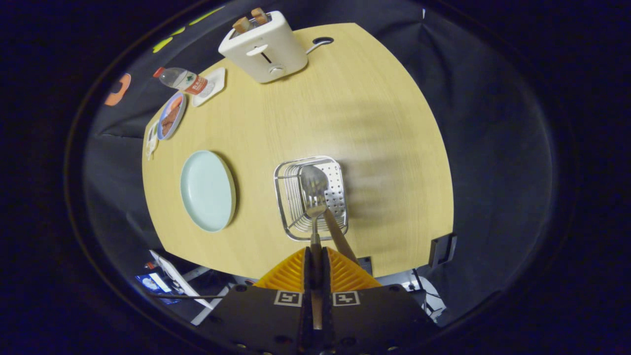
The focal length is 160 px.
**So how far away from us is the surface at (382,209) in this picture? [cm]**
25.5 centimeters.

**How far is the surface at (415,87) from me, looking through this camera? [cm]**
22.7 centimeters.

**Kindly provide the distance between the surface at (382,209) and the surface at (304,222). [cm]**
14.0 centimeters.

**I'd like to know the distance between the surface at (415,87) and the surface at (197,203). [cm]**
60.2 centimeters.

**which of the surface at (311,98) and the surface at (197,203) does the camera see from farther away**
The surface at (197,203).

